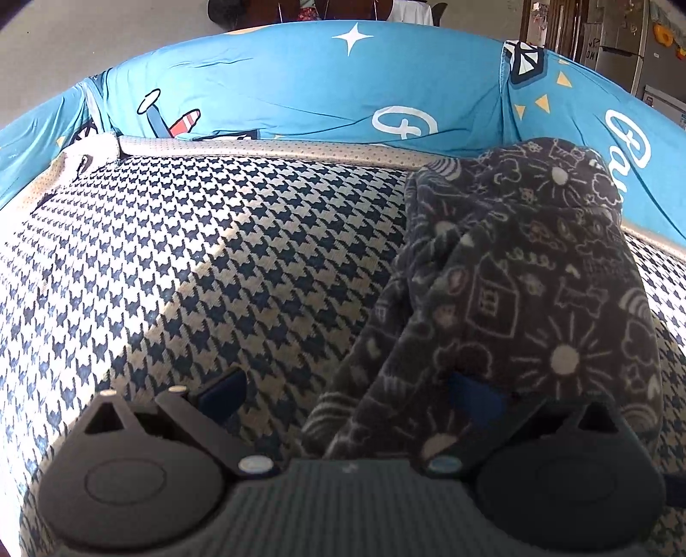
How far does the surface at 291,54 lie from the point of view of this shot?
(1) 0.449 m
(2) 0.315 m
2
I want to know how far the surface at 160,407 is from the camera.
(1) 0.128 m
(2) 0.076 m
2
how far away is the surface at 381,299 from the camera in this shot
(1) 0.192 m
(2) 0.432 m
(3) 0.288 m
1
Need depth of the surface at 337,407 from the camera.
(1) 0.105 m
(2) 0.152 m
2
Estimate the camera's range to the surface at 137,182.
(1) 0.217 m
(2) 0.327 m
(3) 0.144 m
(4) 0.493 m
2
how far the surface at 160,407 from the surface at 137,182
(1) 0.379 m
(2) 0.737 m
(3) 0.195 m
1
